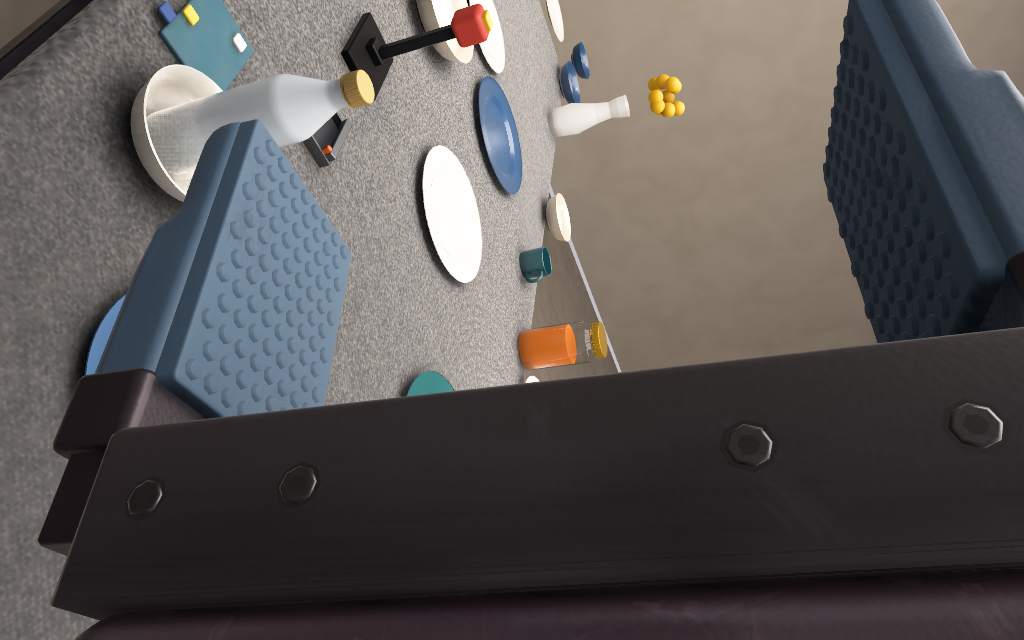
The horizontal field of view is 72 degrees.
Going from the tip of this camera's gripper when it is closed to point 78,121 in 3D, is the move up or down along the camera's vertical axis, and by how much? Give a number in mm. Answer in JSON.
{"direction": "up", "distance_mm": 166}

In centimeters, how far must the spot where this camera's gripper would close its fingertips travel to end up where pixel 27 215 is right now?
68.0

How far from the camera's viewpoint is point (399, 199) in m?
1.34

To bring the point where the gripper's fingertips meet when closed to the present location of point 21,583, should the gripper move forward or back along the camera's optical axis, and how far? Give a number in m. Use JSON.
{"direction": "forward", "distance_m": 0.460}

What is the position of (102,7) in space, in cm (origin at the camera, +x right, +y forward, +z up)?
(-43.8, 75.9, 33.4)

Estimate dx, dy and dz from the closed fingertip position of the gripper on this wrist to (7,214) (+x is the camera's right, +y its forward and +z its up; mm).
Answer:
(-449, 495, 62)

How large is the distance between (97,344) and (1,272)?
0.327ft

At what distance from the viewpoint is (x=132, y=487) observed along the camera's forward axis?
0.249 feet

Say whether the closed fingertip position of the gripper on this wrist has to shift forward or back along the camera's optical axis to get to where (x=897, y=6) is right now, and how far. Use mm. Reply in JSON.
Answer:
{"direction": "back", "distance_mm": 31}

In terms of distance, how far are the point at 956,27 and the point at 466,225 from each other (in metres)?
4.26

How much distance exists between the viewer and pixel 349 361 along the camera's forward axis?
110.1 cm

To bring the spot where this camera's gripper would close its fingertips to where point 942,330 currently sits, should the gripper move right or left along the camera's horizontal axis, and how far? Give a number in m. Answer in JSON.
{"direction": "right", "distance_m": 0.044}

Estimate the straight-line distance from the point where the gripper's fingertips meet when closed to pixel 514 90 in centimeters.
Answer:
217.3

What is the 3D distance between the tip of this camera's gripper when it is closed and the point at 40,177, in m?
0.70

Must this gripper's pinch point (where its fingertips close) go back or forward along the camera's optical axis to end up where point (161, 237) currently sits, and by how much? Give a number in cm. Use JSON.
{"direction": "back", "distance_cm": 1.8}

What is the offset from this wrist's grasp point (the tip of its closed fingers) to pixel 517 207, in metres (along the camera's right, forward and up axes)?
(0.009, 1.917, 0.293)

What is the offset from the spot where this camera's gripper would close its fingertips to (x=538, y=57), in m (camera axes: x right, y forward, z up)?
(0.088, 2.420, 0.911)

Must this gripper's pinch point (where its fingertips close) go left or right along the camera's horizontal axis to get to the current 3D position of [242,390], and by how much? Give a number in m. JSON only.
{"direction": "left", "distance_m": 0.048}

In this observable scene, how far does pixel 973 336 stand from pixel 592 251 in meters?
6.08

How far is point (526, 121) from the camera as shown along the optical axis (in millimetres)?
2271
